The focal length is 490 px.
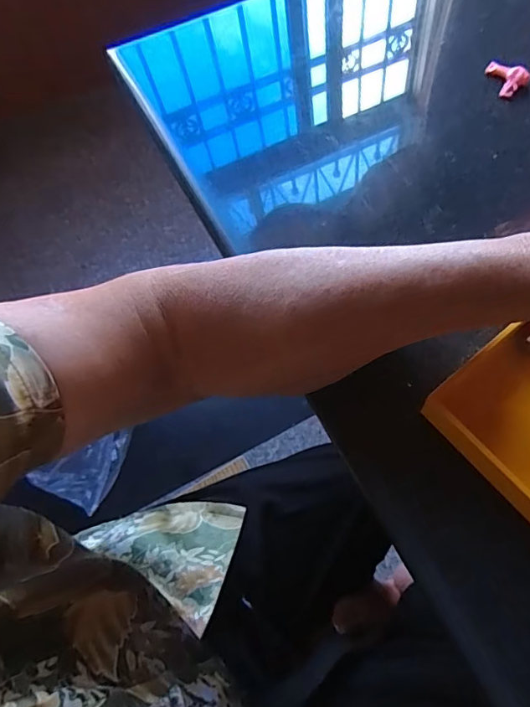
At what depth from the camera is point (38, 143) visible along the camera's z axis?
151.3 cm

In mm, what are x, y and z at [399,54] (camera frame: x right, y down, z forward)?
(624, -1340, 2207)

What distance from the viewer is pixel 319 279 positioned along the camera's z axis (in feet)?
0.813

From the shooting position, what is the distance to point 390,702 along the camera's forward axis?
0.399 meters

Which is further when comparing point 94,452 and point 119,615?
point 94,452

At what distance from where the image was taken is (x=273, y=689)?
0.384 m

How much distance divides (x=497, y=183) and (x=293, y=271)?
19.7 cm

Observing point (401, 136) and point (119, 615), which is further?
point (401, 136)

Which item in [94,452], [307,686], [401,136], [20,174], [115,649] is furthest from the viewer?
[401,136]

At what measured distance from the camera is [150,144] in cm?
145.6

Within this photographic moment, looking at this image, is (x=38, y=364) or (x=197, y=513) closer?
(x=38, y=364)

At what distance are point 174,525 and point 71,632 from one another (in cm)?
22.0

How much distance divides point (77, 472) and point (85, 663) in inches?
32.78

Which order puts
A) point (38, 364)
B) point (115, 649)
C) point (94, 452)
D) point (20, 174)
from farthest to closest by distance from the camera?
point (20, 174) > point (94, 452) > point (115, 649) > point (38, 364)

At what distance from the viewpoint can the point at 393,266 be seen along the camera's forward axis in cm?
23.7

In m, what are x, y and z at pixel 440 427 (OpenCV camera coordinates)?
(0.103, 0.043, 0.267)

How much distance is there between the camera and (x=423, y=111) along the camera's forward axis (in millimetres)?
2249

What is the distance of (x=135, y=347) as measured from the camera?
25.1 centimetres

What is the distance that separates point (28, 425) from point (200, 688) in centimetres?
16.6

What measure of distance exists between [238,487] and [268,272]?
12.09 inches

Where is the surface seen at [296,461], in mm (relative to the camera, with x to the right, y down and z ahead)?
(39, 121, 531)

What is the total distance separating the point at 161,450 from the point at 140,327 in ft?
2.948

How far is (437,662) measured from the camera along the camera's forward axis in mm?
442
